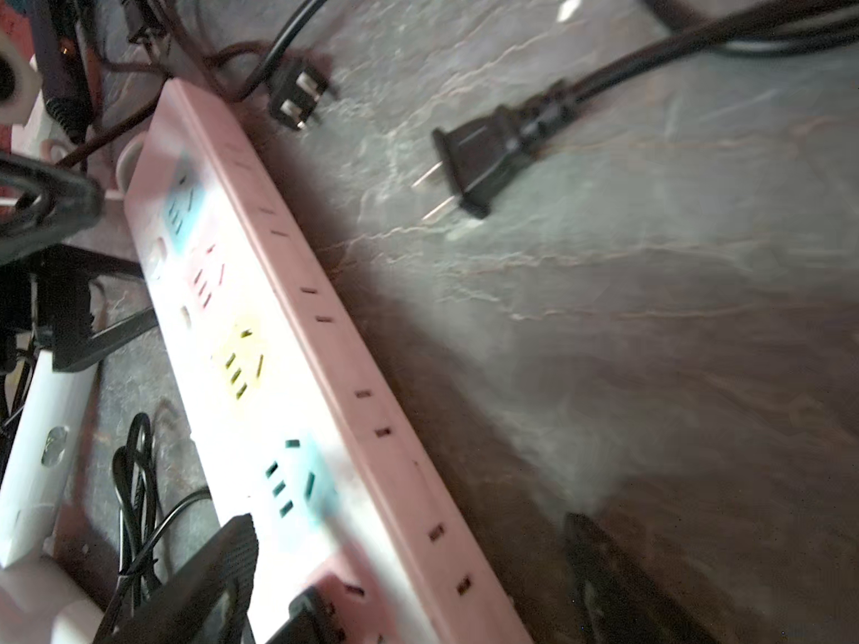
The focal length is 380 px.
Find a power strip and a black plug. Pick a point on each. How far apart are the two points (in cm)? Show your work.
Power strip: at (312, 453), depth ≈ 11.3 cm
Black plug: at (297, 84), depth ≈ 16.5 cm
Difference across the image ≈ 13.6 cm
Depth difference = 16.5 - 11.3 = 5.2 cm
Straight-line distance = √(difference across the image² + depth difference²) = √(13.6² + 5.2²) = 14.6 cm
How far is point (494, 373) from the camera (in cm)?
12.0
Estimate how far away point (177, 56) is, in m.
0.258
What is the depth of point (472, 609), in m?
0.094
